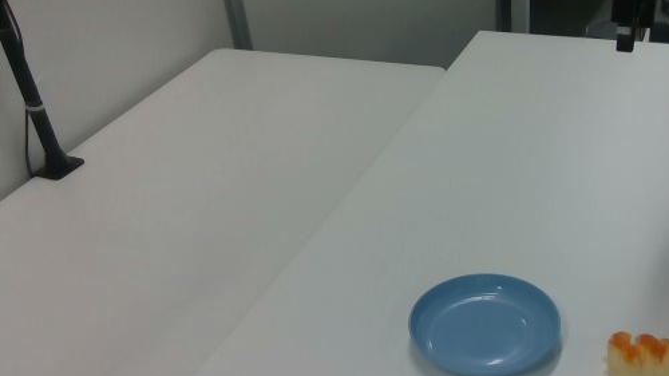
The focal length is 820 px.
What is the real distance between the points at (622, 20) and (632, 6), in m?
0.021
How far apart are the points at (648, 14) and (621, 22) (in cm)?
12.1
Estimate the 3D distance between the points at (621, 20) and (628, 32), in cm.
2.8
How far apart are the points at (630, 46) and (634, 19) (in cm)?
3.8
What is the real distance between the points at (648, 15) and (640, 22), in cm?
1.5
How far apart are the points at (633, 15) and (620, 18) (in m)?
0.016
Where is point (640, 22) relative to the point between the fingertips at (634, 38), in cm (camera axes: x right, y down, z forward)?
1.5, -3.0, 2.9
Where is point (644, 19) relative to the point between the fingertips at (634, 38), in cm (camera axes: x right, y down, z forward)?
1.9, -3.2, 2.5
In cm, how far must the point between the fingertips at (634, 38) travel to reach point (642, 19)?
4.5
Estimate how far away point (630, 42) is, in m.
1.046
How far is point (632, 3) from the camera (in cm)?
99.5
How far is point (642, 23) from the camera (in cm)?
112.0
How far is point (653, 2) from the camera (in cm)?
109.8
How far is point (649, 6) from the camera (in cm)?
110.3
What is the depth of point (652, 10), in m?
1.104
